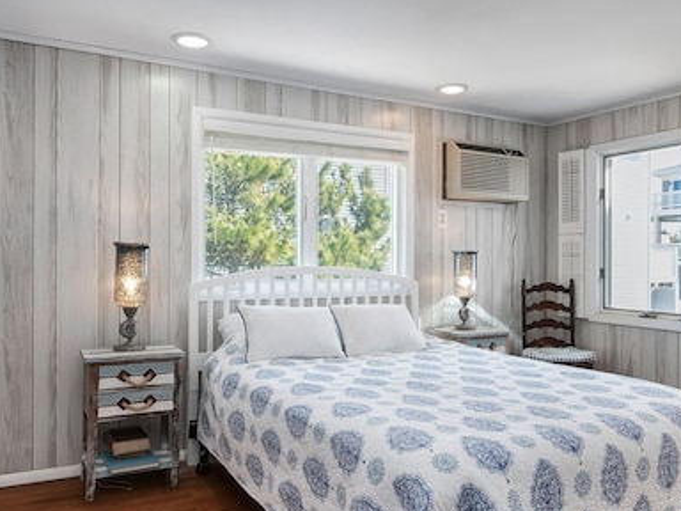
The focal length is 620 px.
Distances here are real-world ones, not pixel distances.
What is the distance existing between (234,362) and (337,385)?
0.75 meters

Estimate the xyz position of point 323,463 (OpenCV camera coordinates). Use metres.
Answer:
(-0.06, 0.71, 2.11)

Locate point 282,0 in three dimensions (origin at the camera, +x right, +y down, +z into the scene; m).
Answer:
(-0.25, -1.13, 2.77)

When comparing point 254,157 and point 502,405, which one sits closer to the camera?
point 502,405

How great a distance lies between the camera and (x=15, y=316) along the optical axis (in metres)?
3.29

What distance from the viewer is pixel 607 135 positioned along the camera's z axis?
4586 mm

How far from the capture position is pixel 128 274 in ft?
10.7

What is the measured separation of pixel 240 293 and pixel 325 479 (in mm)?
1884

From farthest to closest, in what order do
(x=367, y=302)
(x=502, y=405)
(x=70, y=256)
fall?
(x=367, y=302), (x=70, y=256), (x=502, y=405)

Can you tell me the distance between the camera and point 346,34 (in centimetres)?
316

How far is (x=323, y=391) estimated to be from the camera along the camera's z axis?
2.60m

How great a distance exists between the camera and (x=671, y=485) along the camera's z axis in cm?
216

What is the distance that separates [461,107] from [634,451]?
3089mm

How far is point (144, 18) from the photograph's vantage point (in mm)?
3010

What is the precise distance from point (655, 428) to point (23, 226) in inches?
123

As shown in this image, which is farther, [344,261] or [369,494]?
[344,261]

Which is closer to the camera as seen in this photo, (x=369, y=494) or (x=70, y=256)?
(x=369, y=494)

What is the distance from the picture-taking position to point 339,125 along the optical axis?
13.6ft

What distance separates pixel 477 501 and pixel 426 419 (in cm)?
44

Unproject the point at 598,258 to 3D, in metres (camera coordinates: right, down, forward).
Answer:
(1.97, 0.02, 4.64)

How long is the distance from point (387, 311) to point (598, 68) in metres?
1.92

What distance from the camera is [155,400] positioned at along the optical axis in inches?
128

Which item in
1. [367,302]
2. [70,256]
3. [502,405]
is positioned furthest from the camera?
[367,302]
